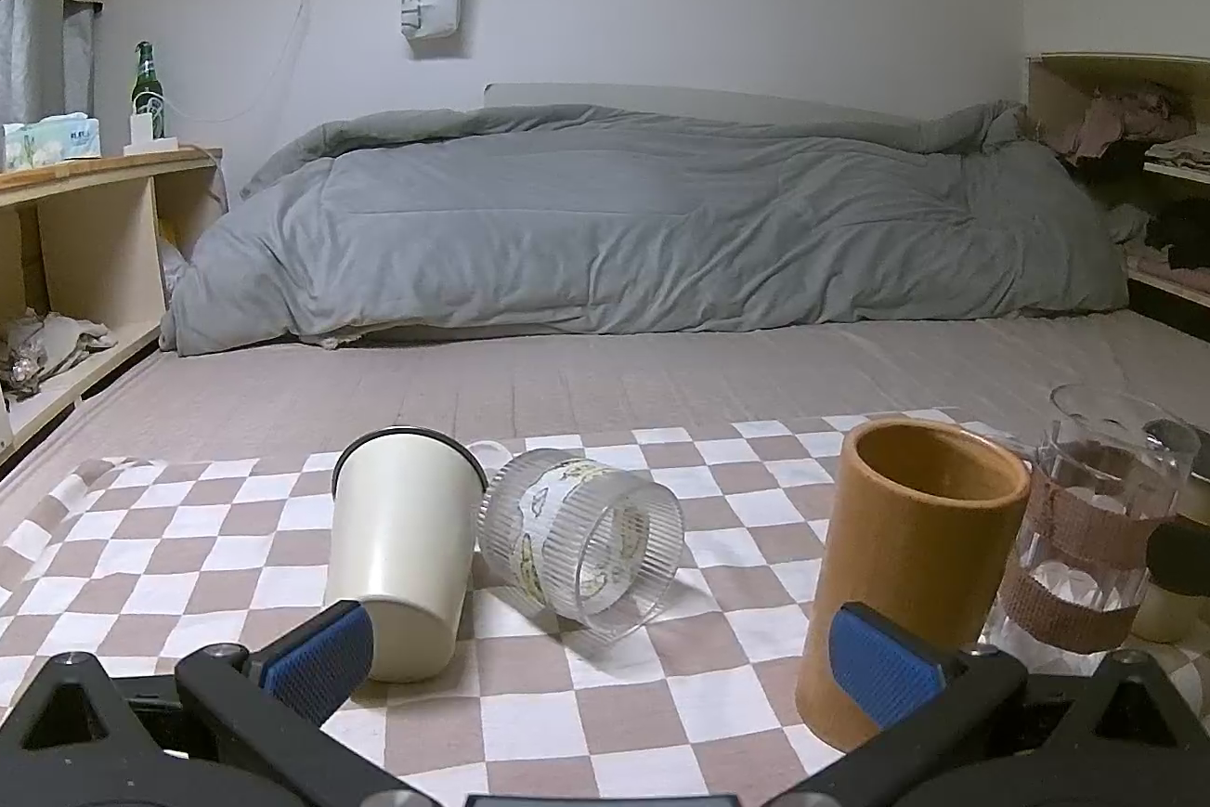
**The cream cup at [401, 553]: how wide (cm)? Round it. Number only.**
7

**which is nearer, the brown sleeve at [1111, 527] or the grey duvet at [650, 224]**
brown sleeve

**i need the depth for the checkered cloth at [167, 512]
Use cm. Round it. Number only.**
40

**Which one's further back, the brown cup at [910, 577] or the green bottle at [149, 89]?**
green bottle

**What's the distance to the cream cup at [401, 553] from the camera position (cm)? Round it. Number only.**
29

